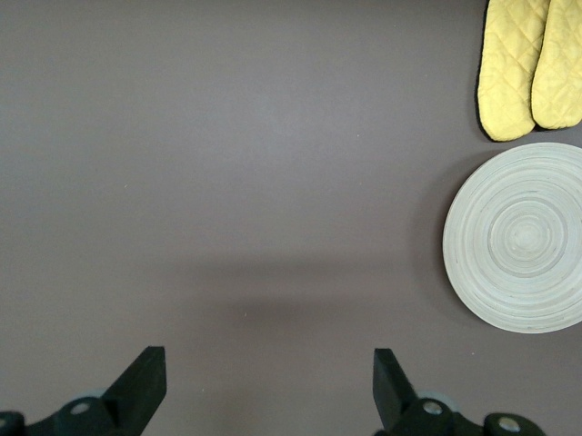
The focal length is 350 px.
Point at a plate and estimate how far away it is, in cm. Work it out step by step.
Pixel: (512, 238)
Opposite edges: (512, 149), (512, 331)
Apparent span = 331 − 149 = 182 px
True span ≈ 28.6 cm
Distance from the camera = focal length × true span / apparent span = 350 × 28.6 / 182 = 55.0 cm
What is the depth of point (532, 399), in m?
0.600
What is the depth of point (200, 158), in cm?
54.9
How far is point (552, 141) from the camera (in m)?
0.552
